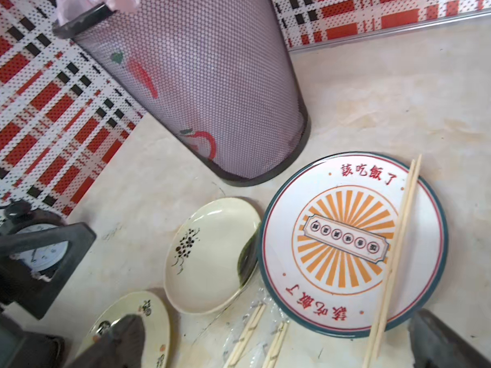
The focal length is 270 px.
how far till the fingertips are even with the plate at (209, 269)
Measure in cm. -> 21.6 cm.
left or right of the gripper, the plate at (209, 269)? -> Left.
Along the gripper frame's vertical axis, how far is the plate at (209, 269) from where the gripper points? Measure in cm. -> Down: 17.7 cm.
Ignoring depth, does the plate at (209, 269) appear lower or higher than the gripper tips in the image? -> Higher.
